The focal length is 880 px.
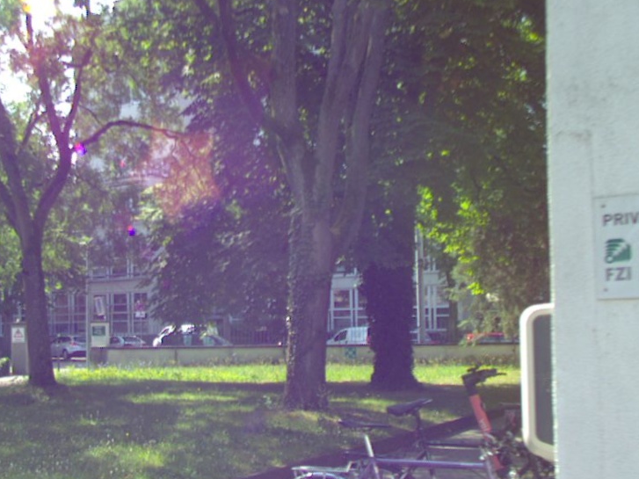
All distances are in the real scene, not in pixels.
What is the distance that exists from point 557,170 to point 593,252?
5.57 m

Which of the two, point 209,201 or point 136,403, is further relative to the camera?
point 209,201

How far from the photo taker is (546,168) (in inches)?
827

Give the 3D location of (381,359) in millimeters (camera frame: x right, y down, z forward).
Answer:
(799, 1540, 11825)

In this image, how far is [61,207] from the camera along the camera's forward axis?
54.7ft

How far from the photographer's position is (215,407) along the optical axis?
13.9 meters

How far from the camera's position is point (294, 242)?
18.2m

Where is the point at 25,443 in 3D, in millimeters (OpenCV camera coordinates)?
(-3309, 2233, 9447)

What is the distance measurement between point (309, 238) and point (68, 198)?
5.88 meters

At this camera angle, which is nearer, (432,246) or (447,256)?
(432,246)

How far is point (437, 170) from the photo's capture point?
50.3 ft

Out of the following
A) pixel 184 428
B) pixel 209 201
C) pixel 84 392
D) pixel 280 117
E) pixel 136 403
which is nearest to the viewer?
pixel 184 428

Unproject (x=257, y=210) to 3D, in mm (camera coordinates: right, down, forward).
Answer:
(-1490, -659, 20873)

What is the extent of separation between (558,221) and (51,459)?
15592 millimetres

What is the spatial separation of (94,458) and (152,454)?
0.61 m

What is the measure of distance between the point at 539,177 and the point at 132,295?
4605 cm

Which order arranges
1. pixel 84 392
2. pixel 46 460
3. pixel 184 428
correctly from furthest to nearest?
pixel 84 392 > pixel 184 428 > pixel 46 460

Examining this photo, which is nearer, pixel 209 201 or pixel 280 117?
pixel 280 117

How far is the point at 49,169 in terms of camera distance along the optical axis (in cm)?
1669

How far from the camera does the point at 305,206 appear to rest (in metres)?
19.6

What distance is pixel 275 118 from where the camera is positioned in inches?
713

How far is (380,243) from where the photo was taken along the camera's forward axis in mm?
11906

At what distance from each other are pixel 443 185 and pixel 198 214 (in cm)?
675
